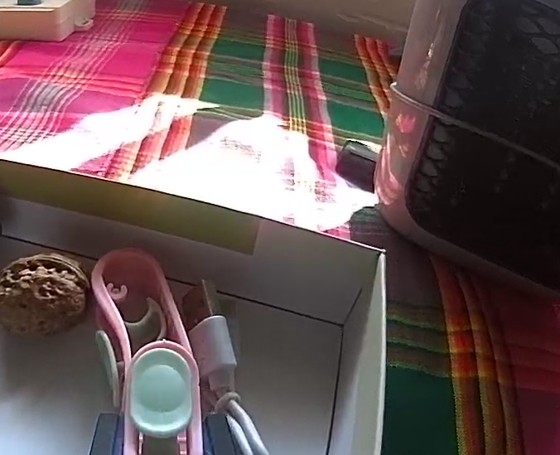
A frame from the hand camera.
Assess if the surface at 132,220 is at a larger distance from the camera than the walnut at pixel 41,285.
yes

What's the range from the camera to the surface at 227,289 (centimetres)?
16.5 centimetres

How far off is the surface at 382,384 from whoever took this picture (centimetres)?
11.2 centimetres

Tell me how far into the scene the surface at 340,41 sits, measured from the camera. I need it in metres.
0.418 metres

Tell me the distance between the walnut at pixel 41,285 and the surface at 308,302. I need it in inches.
3.3 inches

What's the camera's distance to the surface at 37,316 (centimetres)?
12.5 centimetres

